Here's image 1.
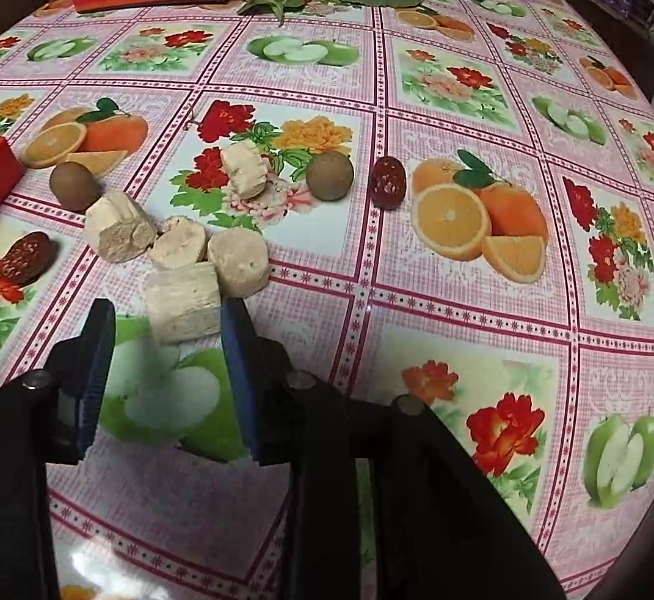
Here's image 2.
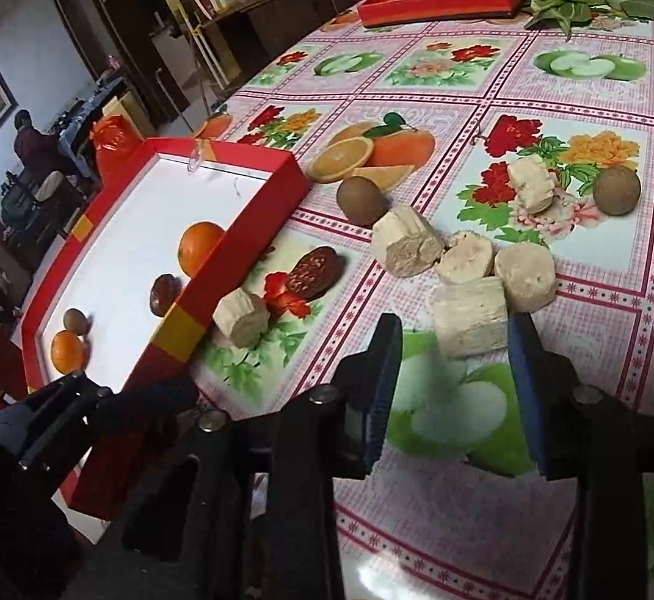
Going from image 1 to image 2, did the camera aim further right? no
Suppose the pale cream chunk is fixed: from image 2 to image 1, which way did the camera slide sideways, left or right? right
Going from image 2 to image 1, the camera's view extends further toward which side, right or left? right
